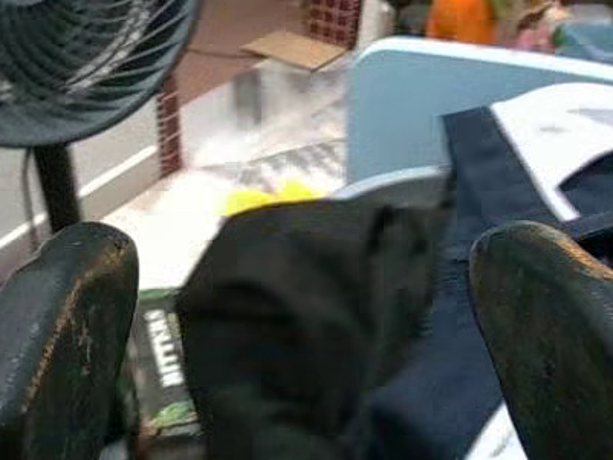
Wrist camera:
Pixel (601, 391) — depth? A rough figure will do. About 7 cm from the camera.
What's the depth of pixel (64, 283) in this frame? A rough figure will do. The depth is 7 cm.
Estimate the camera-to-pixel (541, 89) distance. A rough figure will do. Depth: 42 cm.
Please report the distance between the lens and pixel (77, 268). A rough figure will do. I'd say 8 cm.
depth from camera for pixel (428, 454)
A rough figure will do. Somewhere near 23 cm.
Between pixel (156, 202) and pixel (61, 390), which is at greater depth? Pixel (156, 202) lies farther out.
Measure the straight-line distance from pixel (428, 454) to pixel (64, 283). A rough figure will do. Roughly 19 cm.
